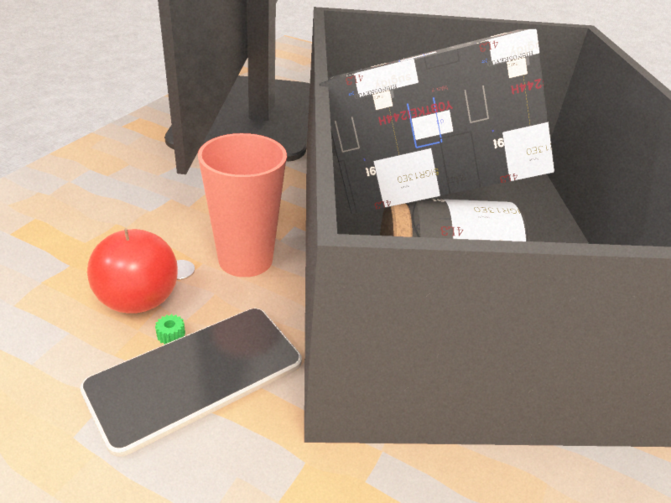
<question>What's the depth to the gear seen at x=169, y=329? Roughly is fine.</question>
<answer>45cm</answer>
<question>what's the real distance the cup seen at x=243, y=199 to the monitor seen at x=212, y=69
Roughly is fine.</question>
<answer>16cm</answer>
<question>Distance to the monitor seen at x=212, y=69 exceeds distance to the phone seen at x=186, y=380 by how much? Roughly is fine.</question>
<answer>12cm</answer>
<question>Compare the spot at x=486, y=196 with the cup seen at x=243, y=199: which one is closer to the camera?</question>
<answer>The cup seen at x=243, y=199</answer>
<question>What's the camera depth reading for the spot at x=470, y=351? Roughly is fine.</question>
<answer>34cm</answer>
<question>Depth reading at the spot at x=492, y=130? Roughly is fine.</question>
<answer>44cm</answer>
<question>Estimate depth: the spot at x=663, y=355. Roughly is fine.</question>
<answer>35cm</answer>
